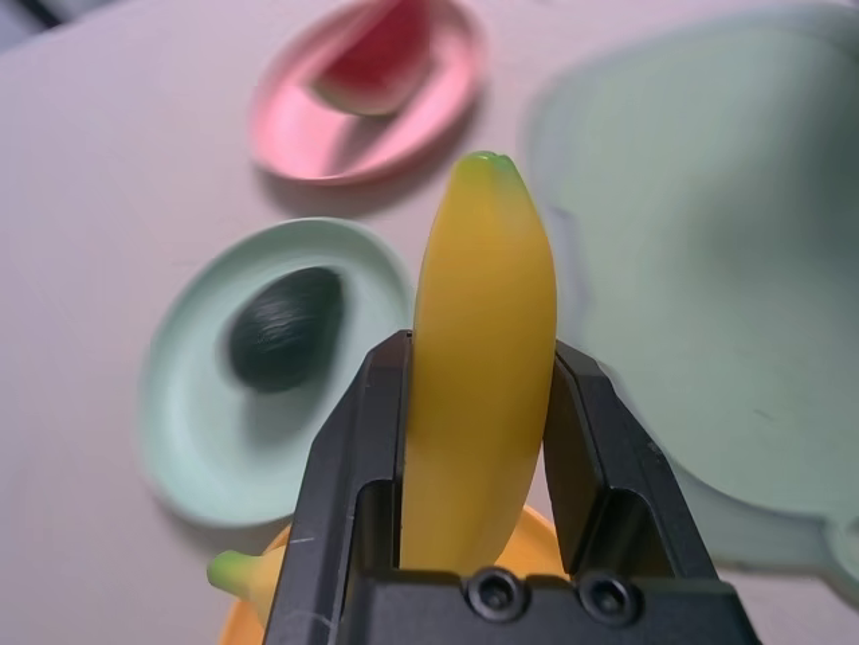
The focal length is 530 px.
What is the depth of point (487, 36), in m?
0.413
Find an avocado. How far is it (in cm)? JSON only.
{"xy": [285, 329], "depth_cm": 30.8}
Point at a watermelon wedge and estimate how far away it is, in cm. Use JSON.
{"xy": [380, 66], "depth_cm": 38.7}
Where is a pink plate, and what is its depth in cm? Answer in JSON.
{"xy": [309, 141], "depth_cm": 41.8}
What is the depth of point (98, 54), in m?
0.645
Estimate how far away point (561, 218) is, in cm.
31.4
